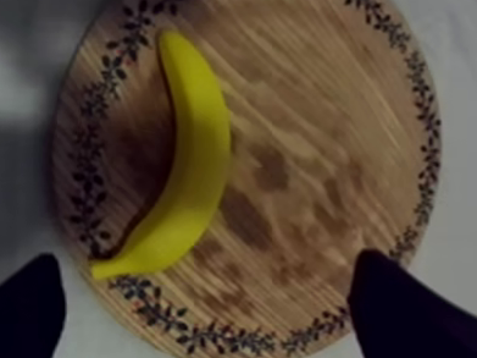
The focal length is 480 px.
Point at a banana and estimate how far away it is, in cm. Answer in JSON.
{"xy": [194, 165], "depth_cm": 25.8}
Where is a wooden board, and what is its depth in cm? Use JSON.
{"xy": [328, 116], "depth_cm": 33.1}
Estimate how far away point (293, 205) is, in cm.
32.6
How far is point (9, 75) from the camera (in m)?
0.24
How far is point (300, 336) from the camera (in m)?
0.33
